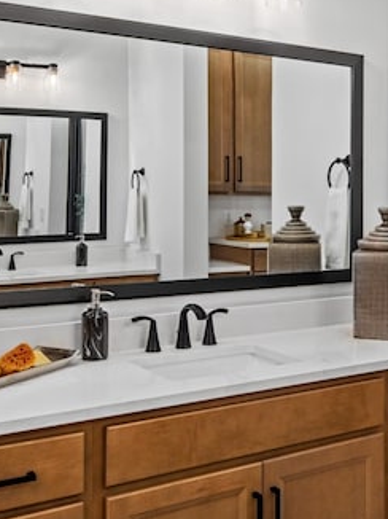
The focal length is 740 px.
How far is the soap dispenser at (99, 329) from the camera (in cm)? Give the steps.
Edges: (99, 287), (93, 361)
Physical size ≈ 20.2 cm
Size in pixels = √((99 − 93)² + (361 − 287)²) = 74 px
Depth = focal length × physical size ÷ size in pixels = 740 × 20.2 ÷ 74 = 202.0 cm
